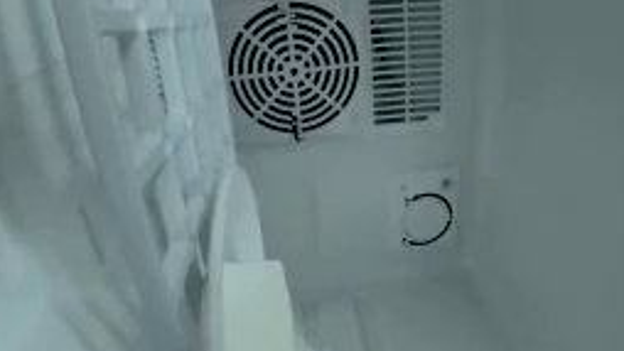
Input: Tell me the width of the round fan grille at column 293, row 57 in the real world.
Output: about 8.8 cm
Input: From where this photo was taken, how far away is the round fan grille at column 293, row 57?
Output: about 23.3 cm
